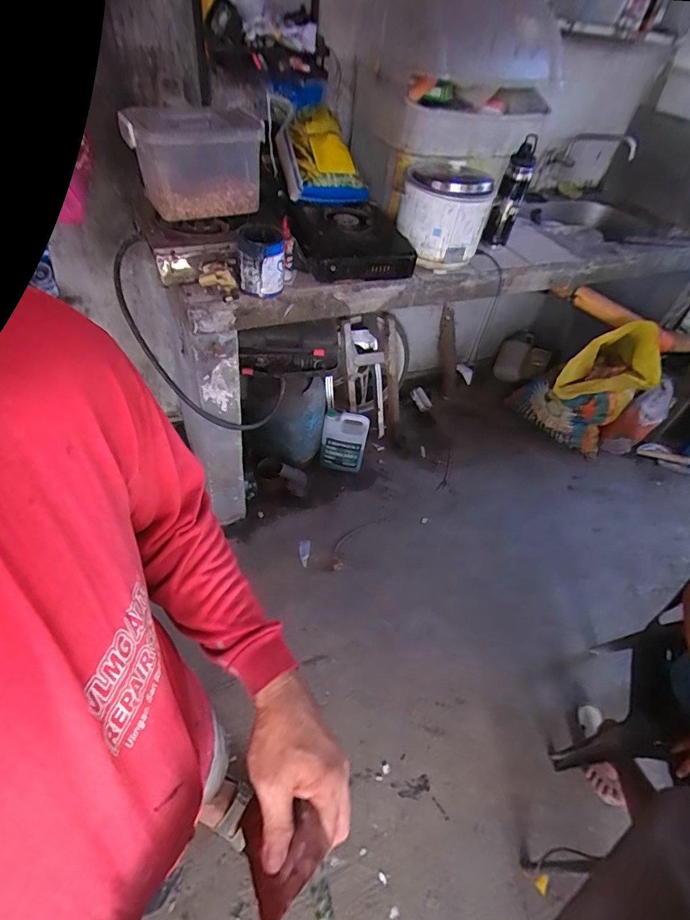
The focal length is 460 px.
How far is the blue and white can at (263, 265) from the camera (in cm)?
103.7
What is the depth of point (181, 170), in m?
0.922
